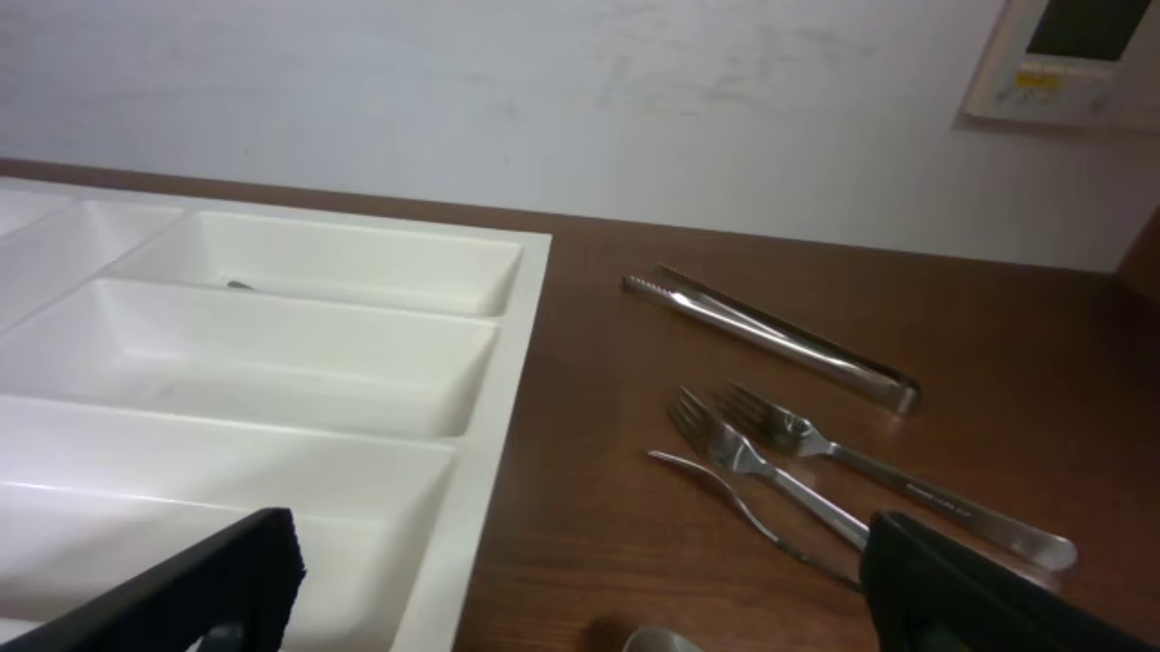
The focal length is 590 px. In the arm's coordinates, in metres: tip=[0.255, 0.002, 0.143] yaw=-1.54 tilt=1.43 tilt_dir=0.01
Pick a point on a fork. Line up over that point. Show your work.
Fork: at (754, 413)
Where the gripper would land: below the image
Error right in the image ≈ 0.125 m
Error up in the image ≈ 0.213 m
Image right, in the arm's axes = (cos(yaw), sin(yaw)) = (cos(-1.54), sin(-1.54)) = (0.031, -1.000)
Image up, in the arm's axes = (-sin(yaw), cos(yaw)) = (1.000, 0.031)
Move = error right * image right + error up * image up = 0.125 * (0.031, -1.000) + 0.213 * (1.000, 0.031) = (0.217, -0.118) m
New position = tip + move = (0.255, 0.002) + (0.217, -0.118) = (0.472, -0.116) m
Distance to move = sqrt(0.217^2 + (-0.118)^2) = 0.247 m
Lined up to begin with (within 0.02 m)? 0.247 >= 0.02, so no
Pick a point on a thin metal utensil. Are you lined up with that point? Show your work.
Thin metal utensil: at (666, 459)
Where the gripper would land: below the image
Error right in the image ≈ 0.065 m
Error up in the image ≈ 0.175 m
Image right, in the arm's axes = (cos(yaw), sin(yaw)) = (cos(-1.54), sin(-1.54)) = (0.031, -1.000)
Image up, in the arm's axes = (-sin(yaw), cos(yaw)) = (1.000, 0.031)
Move = error right * image right + error up * image up = 0.065 * (0.031, -1.000) + 0.175 * (1.000, 0.031) = (0.177, -0.060) m
New position = tip + move = (0.255, 0.002) + (0.177, -0.060) = (0.432, -0.058) m
Distance to move = sqrt(0.177^2 + (-0.060)^2) = 0.187 m
Lined up (within 0.02 m)? 0.187 >= 0.02, so no
